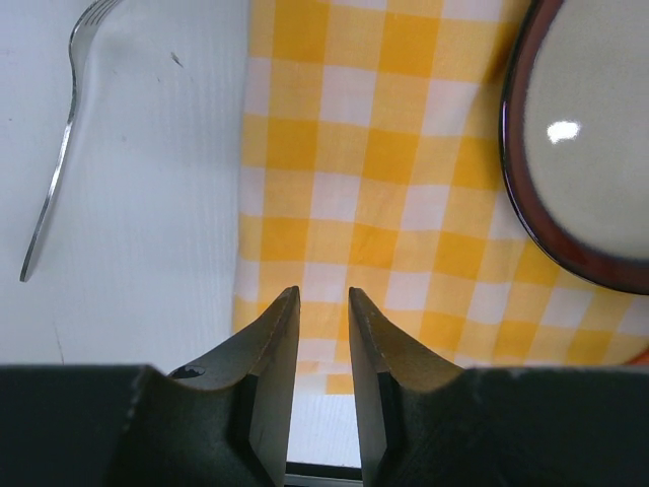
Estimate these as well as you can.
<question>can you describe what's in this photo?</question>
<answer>a gripper's dark fingers point at a white surface with a fork, a yellow and white checked cloth, and part of a round dish with a dark brown rim.</answer>
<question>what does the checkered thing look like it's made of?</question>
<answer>fabric</answer>
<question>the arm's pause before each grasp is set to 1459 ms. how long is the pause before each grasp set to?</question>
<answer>the pause before each grasp is set to 1459 ms.</answer>
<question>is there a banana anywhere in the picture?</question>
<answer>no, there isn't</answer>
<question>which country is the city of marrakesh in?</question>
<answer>morocco</answer>
<question>Determine the distance from point (423, 266) to the metal fork at (60, 162). In m, please.</question>
<answer>0.204 metres</answer>
